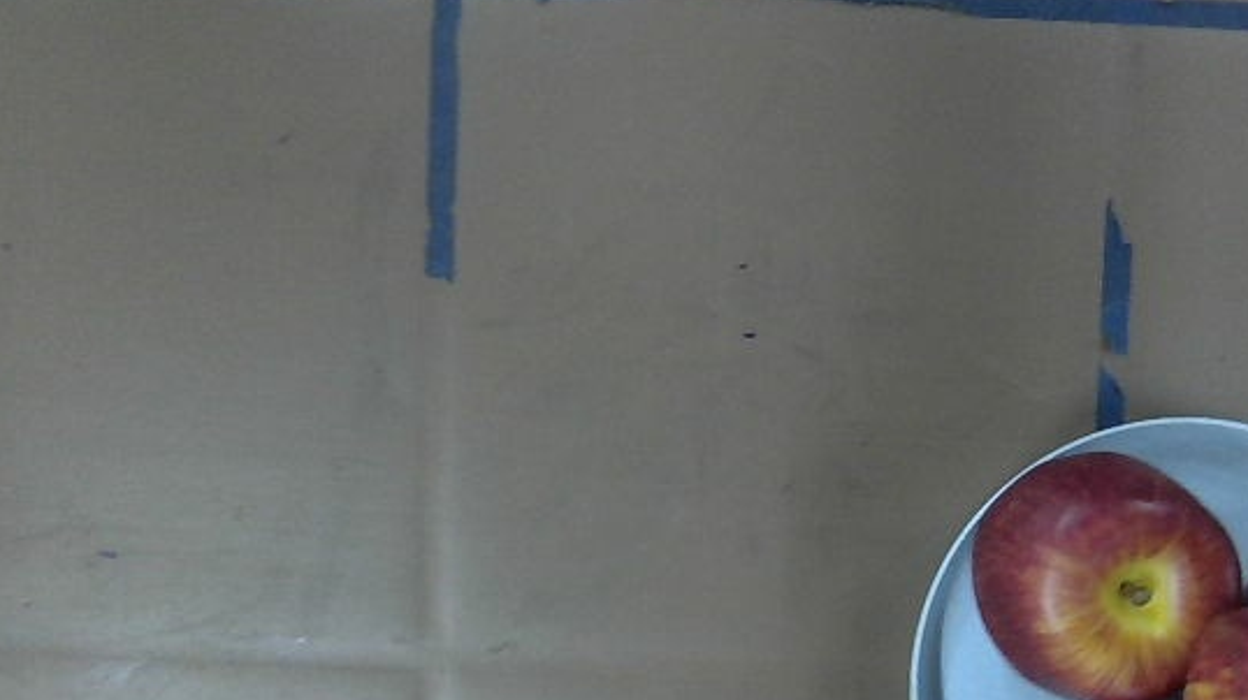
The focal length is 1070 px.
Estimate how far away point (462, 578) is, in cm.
38.0
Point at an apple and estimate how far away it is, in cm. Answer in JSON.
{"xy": [1105, 566], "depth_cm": 31.0}
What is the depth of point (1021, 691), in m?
0.375
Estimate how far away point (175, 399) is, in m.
0.376
